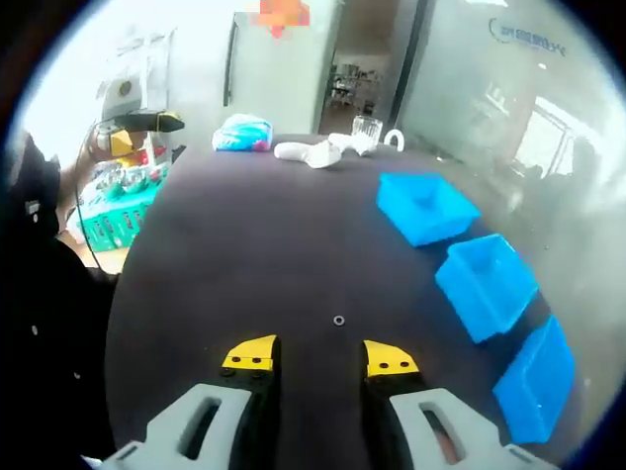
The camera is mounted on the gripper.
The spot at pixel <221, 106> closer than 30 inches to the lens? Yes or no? No
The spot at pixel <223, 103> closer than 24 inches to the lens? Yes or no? No
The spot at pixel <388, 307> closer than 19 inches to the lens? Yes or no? Yes
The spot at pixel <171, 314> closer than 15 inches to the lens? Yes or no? Yes
